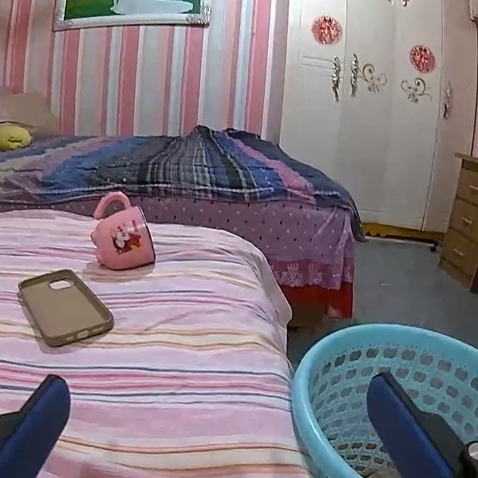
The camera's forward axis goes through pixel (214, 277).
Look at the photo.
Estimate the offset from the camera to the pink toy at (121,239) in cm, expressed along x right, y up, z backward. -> (-11.9, 3.6, -44.8)
